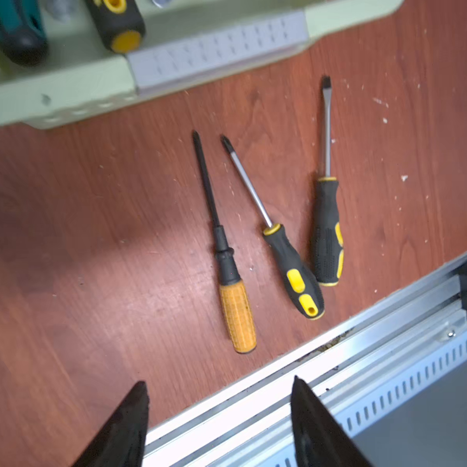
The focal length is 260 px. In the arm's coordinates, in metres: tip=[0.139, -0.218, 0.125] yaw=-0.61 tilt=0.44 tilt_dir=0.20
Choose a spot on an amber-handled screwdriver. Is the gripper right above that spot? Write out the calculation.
Amber-handled screwdriver: pixel (236, 308)
Going straight down, the gripper lands at: (178, 282)
Gap right in the picture ≈ 0.040 m
Gap up in the picture ≈ -0.017 m
Picture right, in the arm's axes = (cos(yaw), sin(yaw)) = (cos(-0.61), sin(-0.61)) = (0.820, -0.573)
Picture up, in the arm's axes = (-sin(yaw), cos(yaw)) = (0.573, 0.820)
Move = gap right · picture right + gap up · picture up = 0.040 · (0.820, -0.573) + (-0.017) · (0.573, 0.820) = (0.023, -0.037) m
Target = tip + move = (0.139, -0.218) + (0.023, -0.037) = (0.162, -0.255) m
Length of the move = √(0.023² + (-0.037)²) = 0.044 m
Lined up (within 0.02 m)? 0.044 ≥ 0.02, so no
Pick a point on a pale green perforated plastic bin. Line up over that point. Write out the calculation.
Pale green perforated plastic bin: pixel (208, 39)
Going straight down, the gripper lands at: (178, 282)
Gap right in the picture ≈ 0.002 m
Gap up in the picture ≈ 0.120 m
Picture right, in the arm's axes = (cos(yaw), sin(yaw)) = (cos(-0.61), sin(-0.61)) = (0.820, -0.573)
Picture up, in the arm's axes = (-sin(yaw), cos(yaw)) = (0.573, 0.820)
Move = gap right · picture right + gap up · picture up = 0.002 · (0.820, -0.573) + 0.120 · (0.573, 0.820) = (0.070, 0.097) m
Target = tip + move = (0.139, -0.218) + (0.070, 0.097) = (0.209, -0.121) m
Length of the move = √(0.070² + 0.097²) = 0.120 m
Already lined up (within 0.02 m)? 0.120 ≥ 0.02, so no
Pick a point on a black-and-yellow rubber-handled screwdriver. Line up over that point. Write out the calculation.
Black-and-yellow rubber-handled screwdriver: pixel (301, 284)
Going straight down, the gripper lands at: (178, 282)
Gap right in the picture ≈ 0.095 m
Gap up in the picture ≈ -0.005 m
Picture right, in the arm's axes = (cos(yaw), sin(yaw)) = (cos(-0.61), sin(-0.61)) = (0.820, -0.573)
Picture up, in the arm's axes = (-sin(yaw), cos(yaw)) = (0.573, 0.820)
Move = gap right · picture right + gap up · picture up = 0.095 · (0.820, -0.573) + (-0.005) · (0.573, 0.820) = (0.075, -0.059) m
Target = tip + move = (0.139, -0.218) + (0.075, -0.059) = (0.214, -0.277) m
Length of the move = √(0.075² + (-0.059)²) = 0.095 m
Already lined up (within 0.02 m)? 0.095 ≥ 0.02, so no
